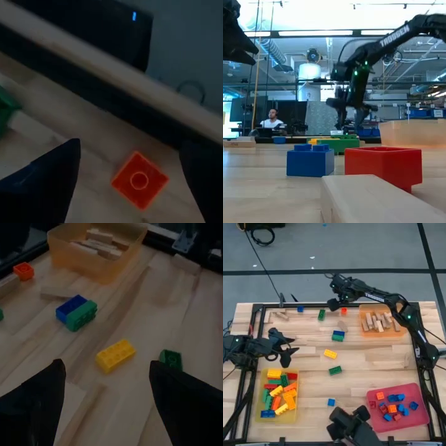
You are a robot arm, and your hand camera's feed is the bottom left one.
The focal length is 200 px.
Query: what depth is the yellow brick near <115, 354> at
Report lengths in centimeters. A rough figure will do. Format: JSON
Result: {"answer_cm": 33}
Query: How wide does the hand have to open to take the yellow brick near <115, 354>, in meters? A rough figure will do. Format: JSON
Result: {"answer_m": 0.03}
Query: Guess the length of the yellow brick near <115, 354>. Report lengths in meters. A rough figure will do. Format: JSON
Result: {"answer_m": 0.07}
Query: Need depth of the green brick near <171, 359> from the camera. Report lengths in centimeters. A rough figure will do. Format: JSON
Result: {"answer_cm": 34}
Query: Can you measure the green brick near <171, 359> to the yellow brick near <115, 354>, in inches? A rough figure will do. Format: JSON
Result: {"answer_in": 4}
